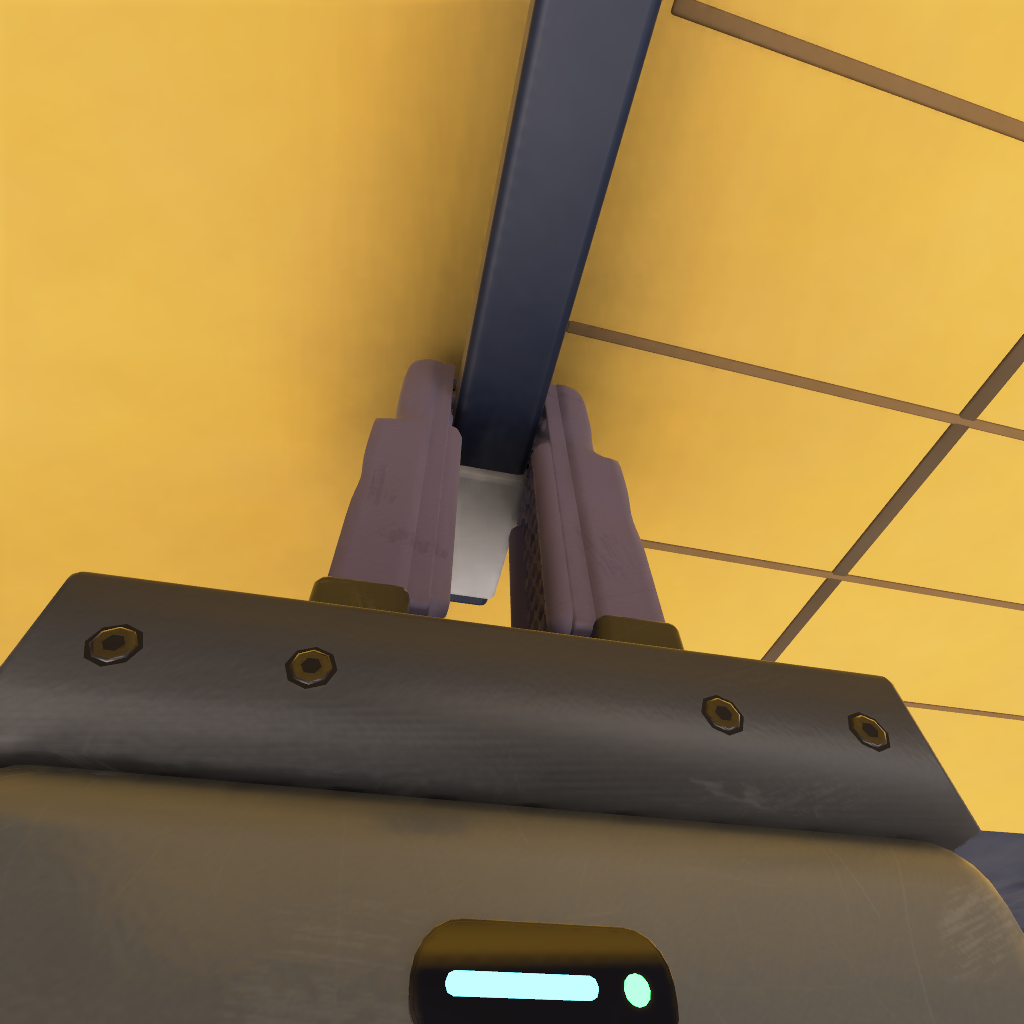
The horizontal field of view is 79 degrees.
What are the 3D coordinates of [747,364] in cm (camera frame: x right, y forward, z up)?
(6.1, 16.0, 3.8)

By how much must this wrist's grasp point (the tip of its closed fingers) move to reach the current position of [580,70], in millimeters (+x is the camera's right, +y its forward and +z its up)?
(16, -59, 45)

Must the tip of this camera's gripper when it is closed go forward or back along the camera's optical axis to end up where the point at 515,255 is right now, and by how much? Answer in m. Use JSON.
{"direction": "back", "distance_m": 0.043}

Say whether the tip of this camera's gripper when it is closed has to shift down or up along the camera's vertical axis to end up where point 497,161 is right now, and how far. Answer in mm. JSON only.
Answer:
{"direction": "up", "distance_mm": 51}

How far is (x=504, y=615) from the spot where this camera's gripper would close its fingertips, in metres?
0.09

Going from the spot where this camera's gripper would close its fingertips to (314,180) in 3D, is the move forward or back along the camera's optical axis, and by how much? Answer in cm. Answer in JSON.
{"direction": "back", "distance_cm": 2.3}

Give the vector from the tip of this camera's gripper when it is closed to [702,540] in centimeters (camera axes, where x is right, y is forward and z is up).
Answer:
(6.7, 4.7, -3.1)

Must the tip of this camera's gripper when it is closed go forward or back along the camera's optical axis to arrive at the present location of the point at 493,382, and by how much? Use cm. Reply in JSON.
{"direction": "back", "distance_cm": 2.7}

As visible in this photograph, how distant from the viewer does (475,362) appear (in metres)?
0.12

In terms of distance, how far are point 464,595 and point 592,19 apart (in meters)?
0.12

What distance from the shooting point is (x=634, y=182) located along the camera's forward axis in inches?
5.20

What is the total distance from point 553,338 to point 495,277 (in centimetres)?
1.6

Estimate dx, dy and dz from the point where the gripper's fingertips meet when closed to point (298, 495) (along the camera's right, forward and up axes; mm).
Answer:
(-56, 27, -17)

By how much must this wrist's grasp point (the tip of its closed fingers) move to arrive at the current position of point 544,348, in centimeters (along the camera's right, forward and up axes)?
(1.2, -3.1, 1.0)

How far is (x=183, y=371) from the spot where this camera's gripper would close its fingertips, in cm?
7.6

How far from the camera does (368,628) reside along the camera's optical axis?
0.07 meters

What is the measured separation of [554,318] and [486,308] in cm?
1.3

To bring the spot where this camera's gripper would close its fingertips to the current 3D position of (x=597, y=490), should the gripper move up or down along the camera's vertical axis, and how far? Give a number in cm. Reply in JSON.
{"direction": "down", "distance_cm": 1.8}

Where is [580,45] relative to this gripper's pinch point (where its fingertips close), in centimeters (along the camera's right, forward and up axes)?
(1.6, -6.1, 4.7)

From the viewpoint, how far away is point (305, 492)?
178 mm
